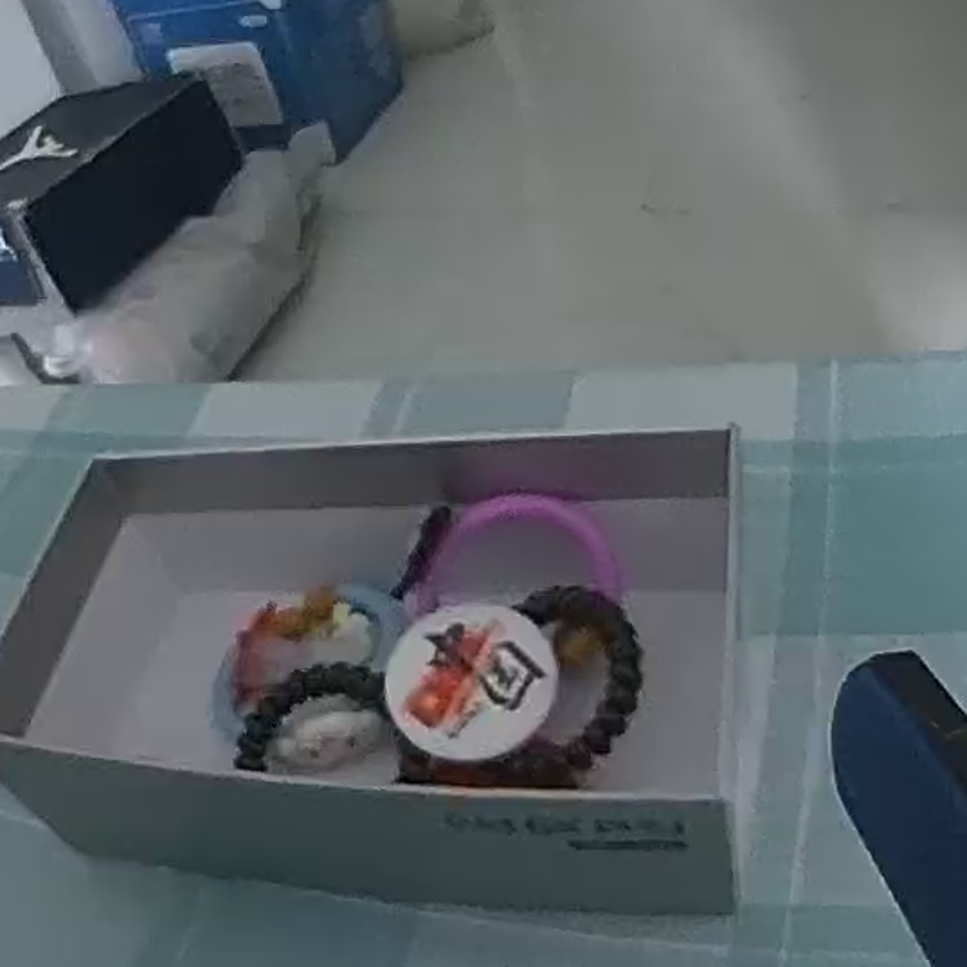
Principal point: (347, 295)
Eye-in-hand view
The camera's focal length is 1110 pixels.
<question>Could you estimate the x, y, z coordinates of the round white badge relative to the camera? I'd like them in inches, and the axes are x right, y down, z forward.</question>
<answer>[0.9, 3.2, 10.2]</answer>
